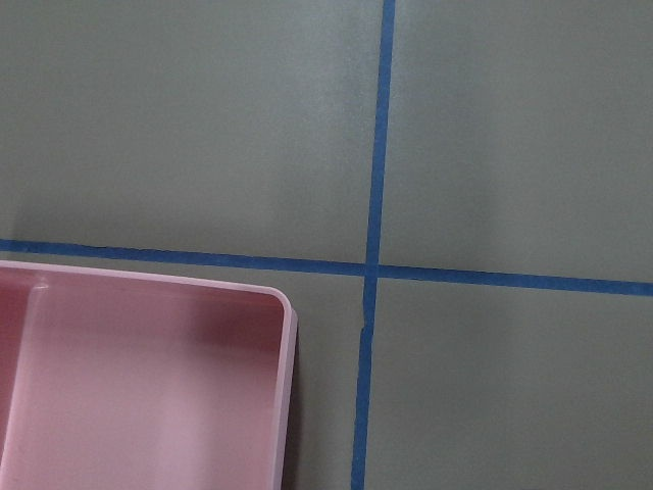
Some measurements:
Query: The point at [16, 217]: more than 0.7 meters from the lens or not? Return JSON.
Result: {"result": false}
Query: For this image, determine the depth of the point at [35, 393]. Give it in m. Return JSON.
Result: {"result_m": 0.38}
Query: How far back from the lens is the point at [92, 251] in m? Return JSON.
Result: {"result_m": 0.40}
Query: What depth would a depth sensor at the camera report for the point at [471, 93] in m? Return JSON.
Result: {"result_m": 0.39}
